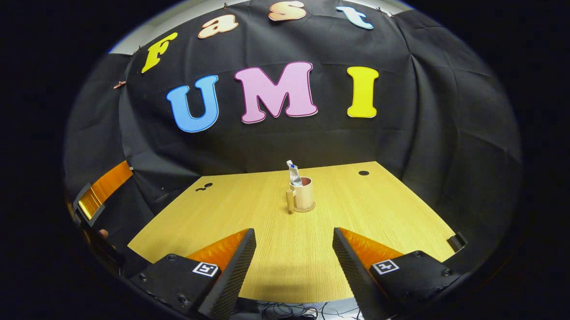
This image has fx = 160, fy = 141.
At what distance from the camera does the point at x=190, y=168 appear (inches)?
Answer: Around 33.4 in.
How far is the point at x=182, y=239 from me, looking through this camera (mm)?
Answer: It's 370 mm away.
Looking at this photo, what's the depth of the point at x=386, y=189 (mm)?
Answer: 533 mm from the camera.
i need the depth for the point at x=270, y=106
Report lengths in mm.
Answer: 681 mm, roughly.
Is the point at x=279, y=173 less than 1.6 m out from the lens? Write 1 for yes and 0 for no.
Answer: 1
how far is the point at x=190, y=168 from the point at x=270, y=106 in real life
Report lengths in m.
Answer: Best guess: 0.647 m.
